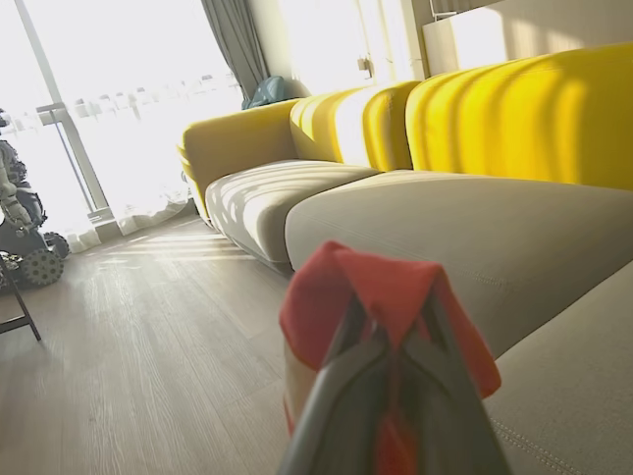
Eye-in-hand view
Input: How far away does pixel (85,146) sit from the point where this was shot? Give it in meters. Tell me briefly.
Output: The range from the camera to pixel (85,146) is 3.60 m.
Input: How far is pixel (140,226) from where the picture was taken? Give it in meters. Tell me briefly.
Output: From the lens, pixel (140,226) is about 3.77 m away.
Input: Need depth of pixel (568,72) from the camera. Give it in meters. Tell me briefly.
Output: The depth at pixel (568,72) is 1.19 m.
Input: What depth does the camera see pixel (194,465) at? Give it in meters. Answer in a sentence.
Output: In this image, the depth of pixel (194,465) is roughly 1.15 m.
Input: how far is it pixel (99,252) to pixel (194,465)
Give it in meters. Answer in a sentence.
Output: The direct distance between pixel (99,252) and pixel (194,465) works out to 2.61 m.
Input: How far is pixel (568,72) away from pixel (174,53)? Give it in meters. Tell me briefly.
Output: The straight-line distance between pixel (568,72) and pixel (174,53) is 3.17 m.
